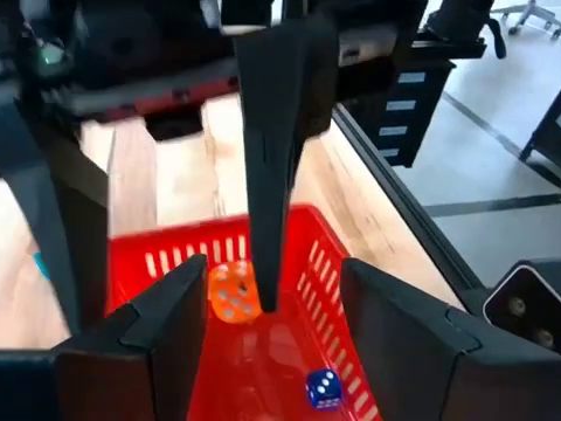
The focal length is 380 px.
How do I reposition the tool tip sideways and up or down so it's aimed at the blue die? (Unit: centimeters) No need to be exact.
right: 3, down: 8
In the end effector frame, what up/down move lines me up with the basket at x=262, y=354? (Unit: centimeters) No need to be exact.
down: 8
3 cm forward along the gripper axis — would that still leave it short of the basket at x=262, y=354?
yes
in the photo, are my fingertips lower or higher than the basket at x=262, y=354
higher
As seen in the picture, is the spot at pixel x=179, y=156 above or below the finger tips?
above
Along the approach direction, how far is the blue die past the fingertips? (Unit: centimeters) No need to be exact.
4
